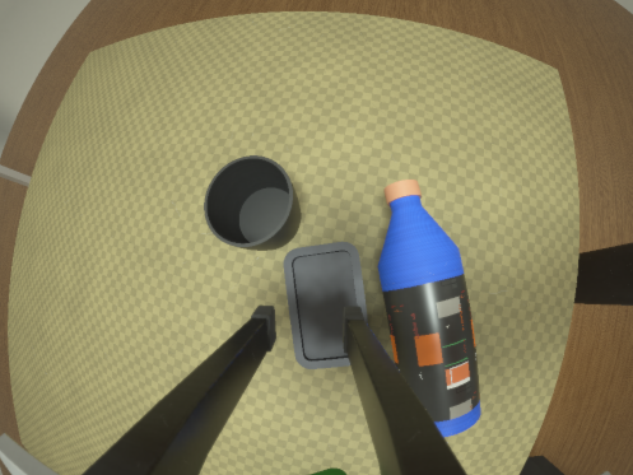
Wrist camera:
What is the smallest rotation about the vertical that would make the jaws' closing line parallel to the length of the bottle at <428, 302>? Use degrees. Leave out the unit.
79
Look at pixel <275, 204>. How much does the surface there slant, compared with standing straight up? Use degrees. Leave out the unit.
90
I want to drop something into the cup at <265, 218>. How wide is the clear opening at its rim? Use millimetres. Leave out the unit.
69
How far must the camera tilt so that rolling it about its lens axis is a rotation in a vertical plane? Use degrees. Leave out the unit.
78
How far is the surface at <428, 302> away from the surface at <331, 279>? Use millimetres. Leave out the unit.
95
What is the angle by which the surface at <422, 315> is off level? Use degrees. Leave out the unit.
22
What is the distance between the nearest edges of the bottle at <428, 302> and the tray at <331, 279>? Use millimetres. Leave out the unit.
16
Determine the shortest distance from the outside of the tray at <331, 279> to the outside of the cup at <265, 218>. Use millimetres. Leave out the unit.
9
